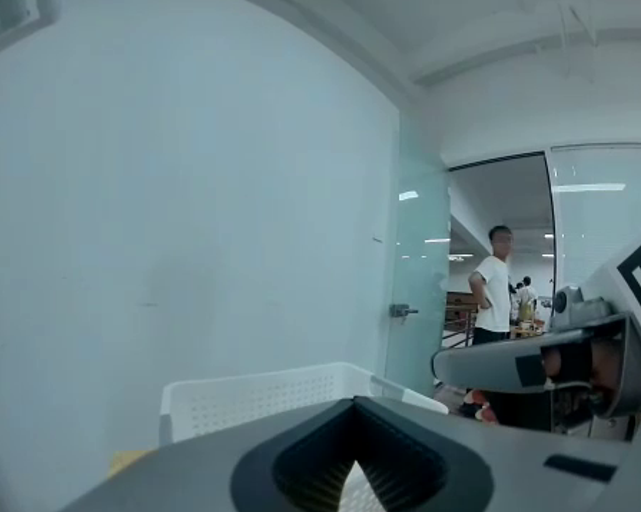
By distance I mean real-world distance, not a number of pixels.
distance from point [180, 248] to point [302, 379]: 58 centimeters.
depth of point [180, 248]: 67 centimeters.
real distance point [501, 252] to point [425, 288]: 77 centimeters.
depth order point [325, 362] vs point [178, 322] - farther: Point [325, 362].
